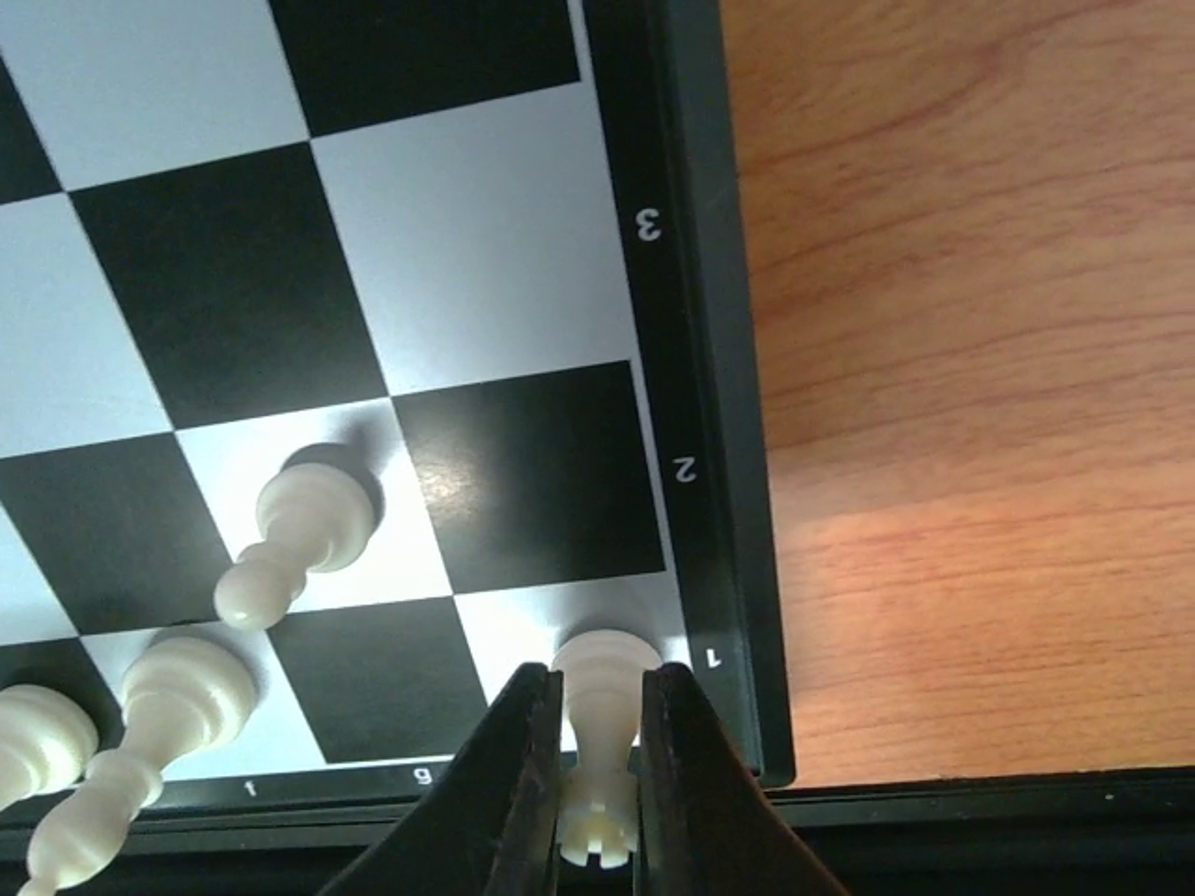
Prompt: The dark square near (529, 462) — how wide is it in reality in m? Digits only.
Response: 0.030

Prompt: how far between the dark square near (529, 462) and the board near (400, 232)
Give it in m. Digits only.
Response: 0.033

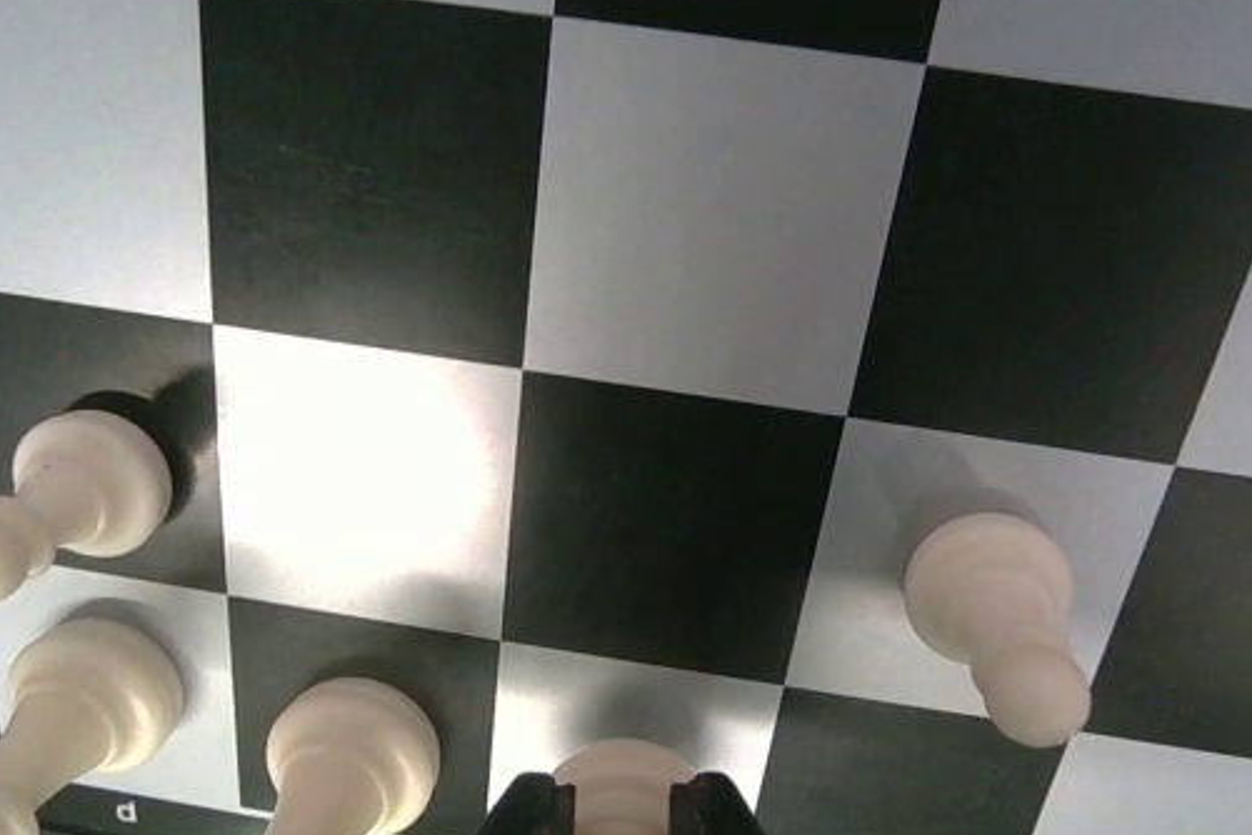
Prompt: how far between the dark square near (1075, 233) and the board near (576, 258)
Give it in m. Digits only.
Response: 0.044

